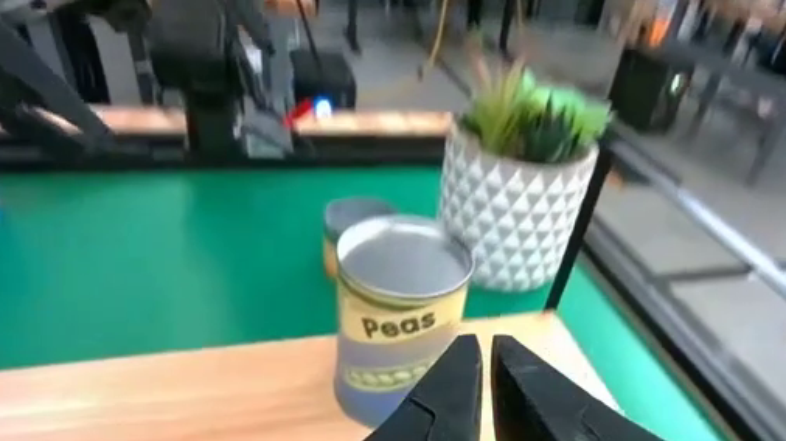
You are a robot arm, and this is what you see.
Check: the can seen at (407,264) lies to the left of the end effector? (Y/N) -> Y.
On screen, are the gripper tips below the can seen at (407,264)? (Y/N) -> Y.
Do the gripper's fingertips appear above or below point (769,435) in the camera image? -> Above.
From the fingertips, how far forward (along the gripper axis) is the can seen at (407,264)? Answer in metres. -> About 0.132 m.
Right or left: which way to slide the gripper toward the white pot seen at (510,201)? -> Right.
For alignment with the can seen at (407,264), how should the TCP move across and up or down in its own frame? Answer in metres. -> 0.030 m to the left and 0.024 m down.
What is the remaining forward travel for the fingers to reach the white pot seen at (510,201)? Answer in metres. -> About 0.305 m.
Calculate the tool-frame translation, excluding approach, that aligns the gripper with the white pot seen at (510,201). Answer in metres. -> 0.039 m to the right and 0.031 m down.
